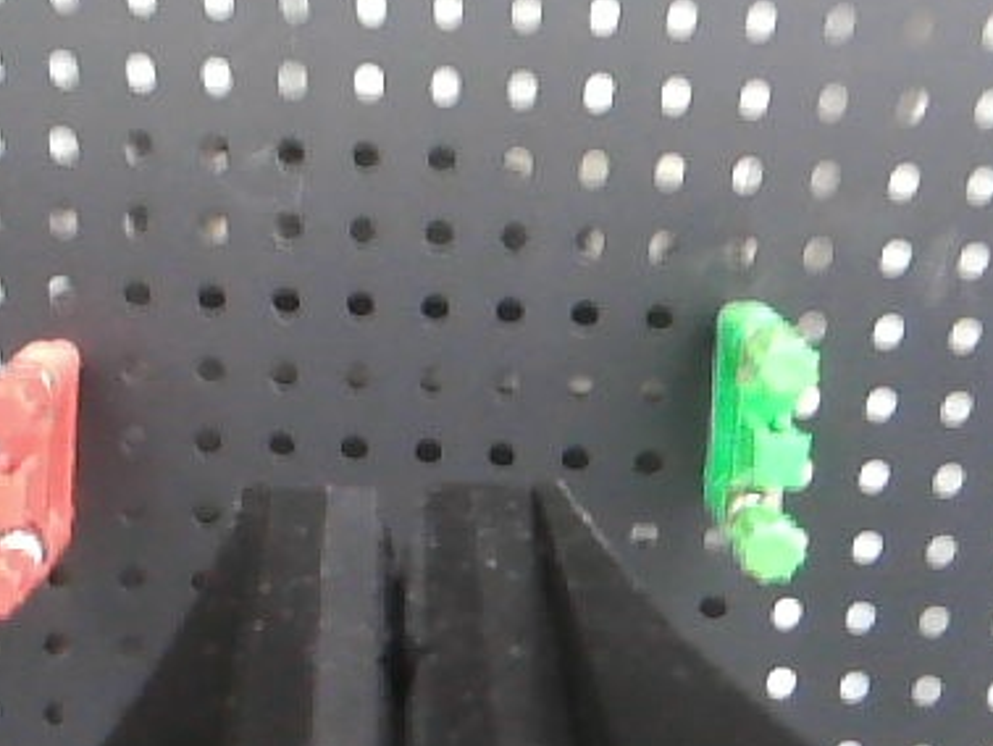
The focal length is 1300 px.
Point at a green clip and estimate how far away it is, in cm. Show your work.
Location: (763, 432)
Endpoints: (750, 575), (769, 305)
Size in pixels = sqrt((769 - 750)**2 + (575 - 305)**2) = 271 px
True size ~ 5.6 cm
Distance = focal length * true size / size in pixels = 1300 * 5.6 / 271 = 26.9 cm
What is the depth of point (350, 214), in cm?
28.3
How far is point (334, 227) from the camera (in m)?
0.28
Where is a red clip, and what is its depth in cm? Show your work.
Location: (22, 471)
Endpoints: (14, 612), (31, 342)
Size in pixels = sqrt((31 - 14)**2 + (612 - 342)**2) = 271 px
True size ~ 5.8 cm
Distance = focal length * true size / size in pixels = 1300 * 5.8 / 271 = 27.8 cm
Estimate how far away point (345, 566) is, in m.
0.10
